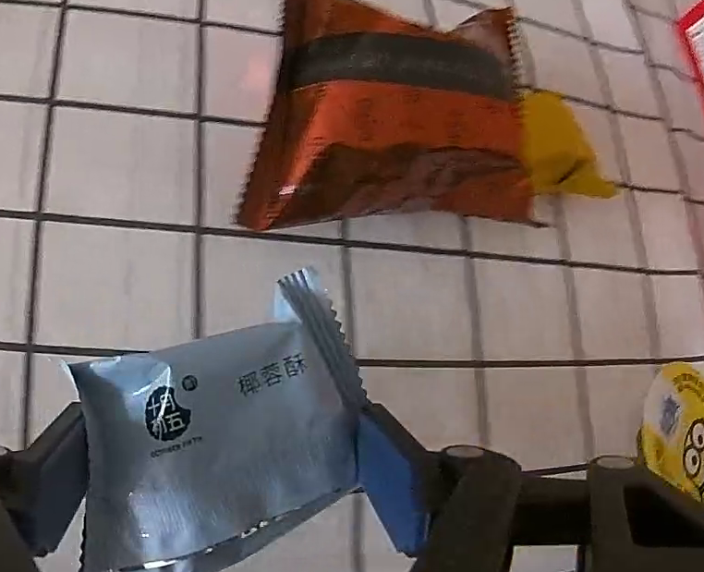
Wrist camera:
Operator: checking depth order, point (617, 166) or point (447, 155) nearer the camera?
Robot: That's point (447, 155).
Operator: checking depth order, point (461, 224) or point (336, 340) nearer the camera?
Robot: That's point (336, 340).
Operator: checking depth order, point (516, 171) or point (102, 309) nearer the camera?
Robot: That's point (102, 309).
